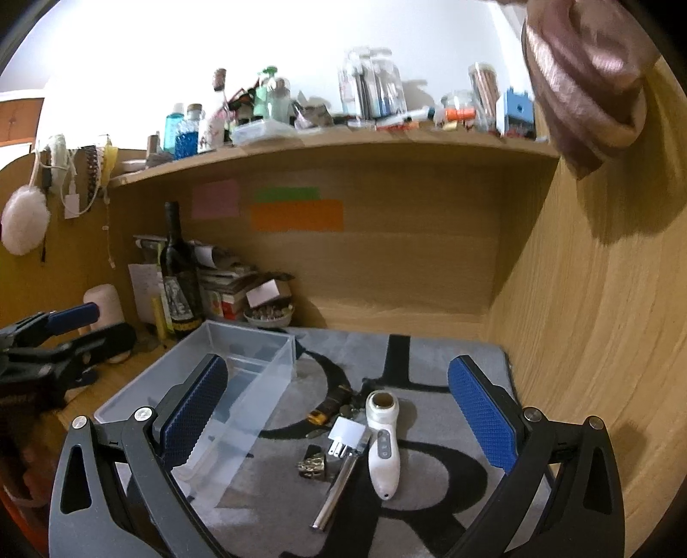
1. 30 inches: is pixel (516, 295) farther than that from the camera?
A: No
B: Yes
A
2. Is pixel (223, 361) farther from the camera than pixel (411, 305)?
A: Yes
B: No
B
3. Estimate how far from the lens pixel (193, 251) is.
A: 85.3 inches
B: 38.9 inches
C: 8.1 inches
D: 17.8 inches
D
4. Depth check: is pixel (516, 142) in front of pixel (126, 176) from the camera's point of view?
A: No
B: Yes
B
